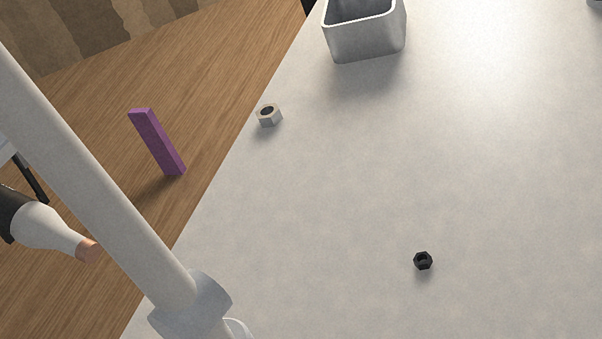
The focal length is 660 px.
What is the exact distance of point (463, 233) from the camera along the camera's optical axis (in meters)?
0.797

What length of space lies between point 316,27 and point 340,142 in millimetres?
375

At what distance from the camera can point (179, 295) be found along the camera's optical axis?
669 mm

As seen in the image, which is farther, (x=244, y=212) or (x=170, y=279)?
(x=244, y=212)

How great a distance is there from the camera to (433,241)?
0.804 m

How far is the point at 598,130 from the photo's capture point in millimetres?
850

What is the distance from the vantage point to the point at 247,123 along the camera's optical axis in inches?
44.26

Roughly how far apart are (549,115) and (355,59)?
14.62 inches

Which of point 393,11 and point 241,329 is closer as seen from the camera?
point 241,329

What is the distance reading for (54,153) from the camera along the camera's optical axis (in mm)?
572

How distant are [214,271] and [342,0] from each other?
1.972ft

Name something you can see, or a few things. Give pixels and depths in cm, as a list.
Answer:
- bin [363,31]: 111.2 cm
- bottle [42,227]: 85.9 cm
- nut [421,257]: 78.6 cm

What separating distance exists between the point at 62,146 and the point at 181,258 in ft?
1.260

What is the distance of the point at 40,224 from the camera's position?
2.822ft

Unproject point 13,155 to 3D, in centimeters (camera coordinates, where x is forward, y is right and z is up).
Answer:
(79.3, -34.7, 1.7)

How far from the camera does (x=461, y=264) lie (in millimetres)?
765

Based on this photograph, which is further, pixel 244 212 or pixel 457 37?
pixel 457 37

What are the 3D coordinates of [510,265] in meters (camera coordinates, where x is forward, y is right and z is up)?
(0.743, 0.236, -0.108)
